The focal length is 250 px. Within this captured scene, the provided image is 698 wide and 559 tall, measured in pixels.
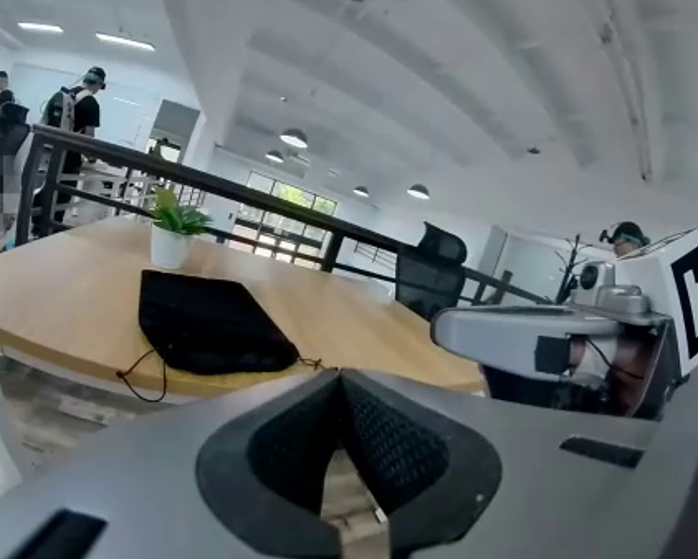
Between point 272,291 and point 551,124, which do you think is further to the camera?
point 551,124

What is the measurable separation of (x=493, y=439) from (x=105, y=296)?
513mm

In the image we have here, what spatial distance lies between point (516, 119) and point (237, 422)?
4799 mm

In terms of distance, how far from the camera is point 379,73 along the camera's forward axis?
10.414 ft

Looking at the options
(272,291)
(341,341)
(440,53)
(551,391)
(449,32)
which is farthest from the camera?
(440,53)

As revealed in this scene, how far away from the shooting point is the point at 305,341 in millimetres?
484

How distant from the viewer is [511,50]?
1.88 m

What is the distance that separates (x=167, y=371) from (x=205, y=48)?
3.17 metres

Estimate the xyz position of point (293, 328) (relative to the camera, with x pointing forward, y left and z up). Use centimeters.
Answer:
(52.1, 11.6, -10.5)

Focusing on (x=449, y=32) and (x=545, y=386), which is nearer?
(x=545, y=386)

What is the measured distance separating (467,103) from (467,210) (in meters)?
3.05

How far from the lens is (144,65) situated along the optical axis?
2.71 m

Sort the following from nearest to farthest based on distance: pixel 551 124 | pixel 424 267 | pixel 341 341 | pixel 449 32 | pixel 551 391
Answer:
pixel 551 391 < pixel 341 341 < pixel 424 267 < pixel 449 32 < pixel 551 124

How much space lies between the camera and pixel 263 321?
48.3 centimetres

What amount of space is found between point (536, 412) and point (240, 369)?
35.1 cm

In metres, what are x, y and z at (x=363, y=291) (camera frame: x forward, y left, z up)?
(1.058, -0.060, -0.053)

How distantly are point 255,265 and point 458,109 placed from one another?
172.52 inches

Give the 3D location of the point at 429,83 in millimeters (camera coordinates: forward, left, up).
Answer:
(3084, -1289, 2983)

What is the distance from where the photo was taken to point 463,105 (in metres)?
3.31

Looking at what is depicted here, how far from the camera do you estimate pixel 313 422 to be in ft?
0.29

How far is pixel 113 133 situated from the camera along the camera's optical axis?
301.4 centimetres

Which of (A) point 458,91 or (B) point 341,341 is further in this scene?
(A) point 458,91

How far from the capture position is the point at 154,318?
0.33m
